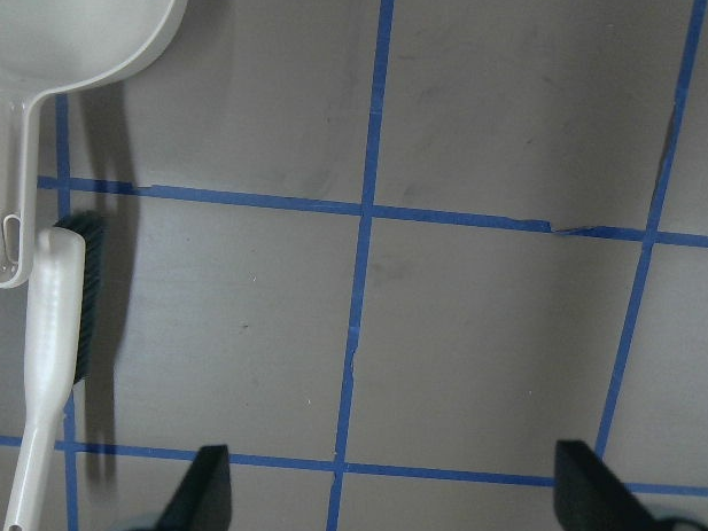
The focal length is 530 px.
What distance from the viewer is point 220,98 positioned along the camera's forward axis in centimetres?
41.2

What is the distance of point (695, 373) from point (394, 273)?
285 millimetres

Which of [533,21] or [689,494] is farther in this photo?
[689,494]

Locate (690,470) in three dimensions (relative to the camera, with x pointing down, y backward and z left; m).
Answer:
(0.191, -0.496, -0.313)

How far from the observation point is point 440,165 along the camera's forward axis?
42.7cm

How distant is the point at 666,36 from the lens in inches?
16.02

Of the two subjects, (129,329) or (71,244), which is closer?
(71,244)

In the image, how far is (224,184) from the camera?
16.81 inches

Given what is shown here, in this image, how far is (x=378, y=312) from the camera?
1.490 feet

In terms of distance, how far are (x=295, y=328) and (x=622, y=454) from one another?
0.322 meters

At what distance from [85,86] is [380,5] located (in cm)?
21.8

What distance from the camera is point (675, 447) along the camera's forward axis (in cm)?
49.0

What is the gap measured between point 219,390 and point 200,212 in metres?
0.157

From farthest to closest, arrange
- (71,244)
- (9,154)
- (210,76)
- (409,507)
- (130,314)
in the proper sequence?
(409,507)
(130,314)
(210,76)
(71,244)
(9,154)

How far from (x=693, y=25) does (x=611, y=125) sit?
0.093 metres

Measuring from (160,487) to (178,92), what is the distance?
1.147 feet

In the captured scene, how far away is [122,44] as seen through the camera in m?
0.399

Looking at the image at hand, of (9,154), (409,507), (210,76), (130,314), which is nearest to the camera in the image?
(9,154)

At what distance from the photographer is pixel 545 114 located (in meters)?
0.418

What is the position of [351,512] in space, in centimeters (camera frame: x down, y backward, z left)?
(23.1, -49.8, 0.2)

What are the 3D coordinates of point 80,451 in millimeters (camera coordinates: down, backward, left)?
(168, -478, 247)

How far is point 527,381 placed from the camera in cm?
47.2

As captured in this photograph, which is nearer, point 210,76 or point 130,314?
point 210,76
